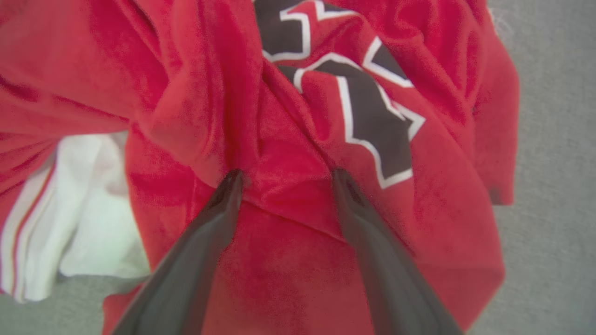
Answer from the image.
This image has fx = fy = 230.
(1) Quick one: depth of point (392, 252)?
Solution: 6.3 cm
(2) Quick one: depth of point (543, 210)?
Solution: 12.3 cm
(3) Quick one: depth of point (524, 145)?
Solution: 12.6 cm
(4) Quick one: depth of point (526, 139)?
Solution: 12.7 cm
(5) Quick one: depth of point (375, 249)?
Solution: 6.6 cm
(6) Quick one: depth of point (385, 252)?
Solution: 6.4 cm
